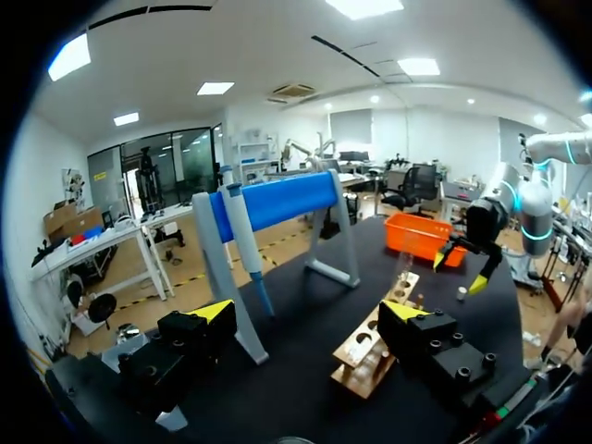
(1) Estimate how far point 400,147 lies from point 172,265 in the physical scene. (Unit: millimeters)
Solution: 5593mm
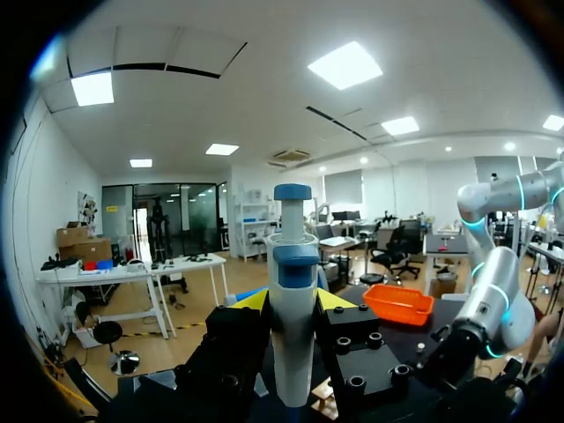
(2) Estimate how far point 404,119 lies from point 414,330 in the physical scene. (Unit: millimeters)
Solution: 2966mm
